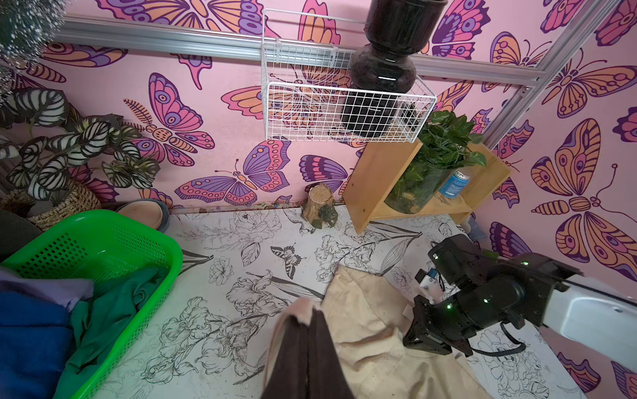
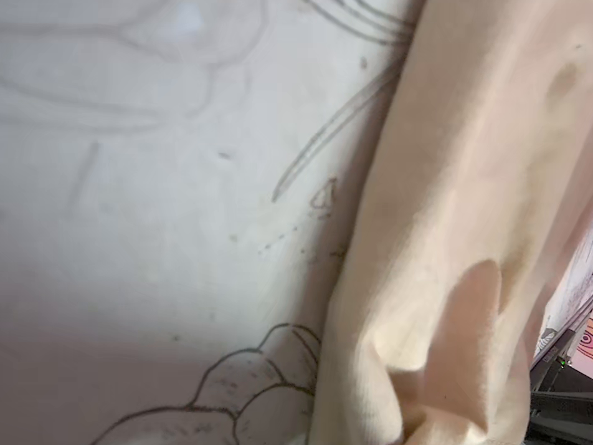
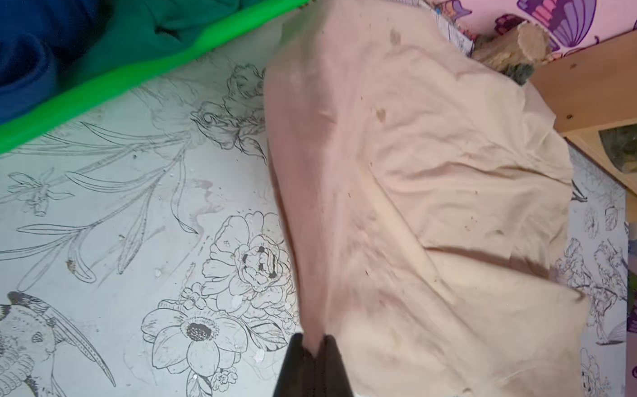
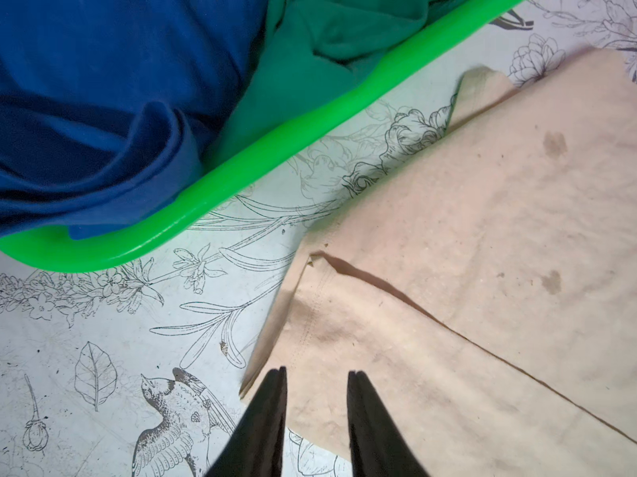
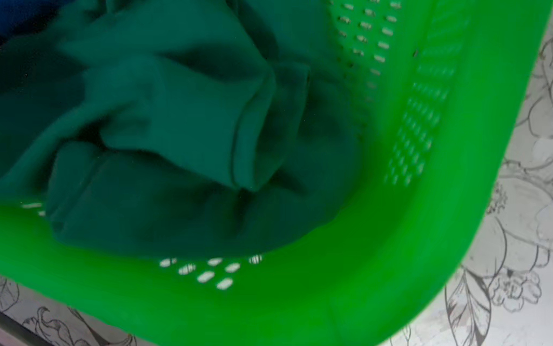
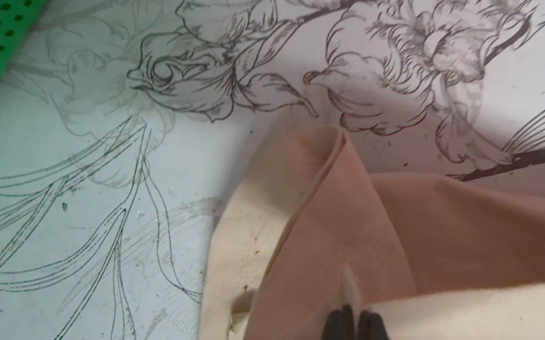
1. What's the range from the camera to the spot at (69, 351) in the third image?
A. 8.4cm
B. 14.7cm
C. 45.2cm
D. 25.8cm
D
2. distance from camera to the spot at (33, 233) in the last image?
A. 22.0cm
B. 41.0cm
A
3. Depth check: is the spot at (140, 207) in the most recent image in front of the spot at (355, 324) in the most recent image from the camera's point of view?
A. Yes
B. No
B
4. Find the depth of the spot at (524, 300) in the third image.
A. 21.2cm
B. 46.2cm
B
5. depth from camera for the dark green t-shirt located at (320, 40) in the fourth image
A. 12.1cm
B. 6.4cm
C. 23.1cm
A
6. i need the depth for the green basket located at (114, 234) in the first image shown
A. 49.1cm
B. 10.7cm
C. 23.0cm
A
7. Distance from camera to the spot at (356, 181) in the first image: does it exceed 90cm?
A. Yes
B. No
B
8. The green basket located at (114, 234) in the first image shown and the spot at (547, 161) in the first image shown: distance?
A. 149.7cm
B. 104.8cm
B
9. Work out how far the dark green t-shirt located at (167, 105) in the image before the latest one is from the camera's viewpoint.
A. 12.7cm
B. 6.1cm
A
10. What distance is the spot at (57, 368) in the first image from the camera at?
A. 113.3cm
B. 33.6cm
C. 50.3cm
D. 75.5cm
B
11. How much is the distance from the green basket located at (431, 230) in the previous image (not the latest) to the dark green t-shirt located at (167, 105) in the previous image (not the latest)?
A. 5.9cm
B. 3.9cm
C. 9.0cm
C
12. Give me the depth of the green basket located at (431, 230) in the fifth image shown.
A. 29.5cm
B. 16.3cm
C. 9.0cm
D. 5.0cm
C
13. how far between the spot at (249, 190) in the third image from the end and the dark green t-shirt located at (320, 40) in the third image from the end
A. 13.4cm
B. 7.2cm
A
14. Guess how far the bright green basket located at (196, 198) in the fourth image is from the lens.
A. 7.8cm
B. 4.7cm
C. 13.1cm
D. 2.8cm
C
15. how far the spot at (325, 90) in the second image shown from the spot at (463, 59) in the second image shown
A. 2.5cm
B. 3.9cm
A
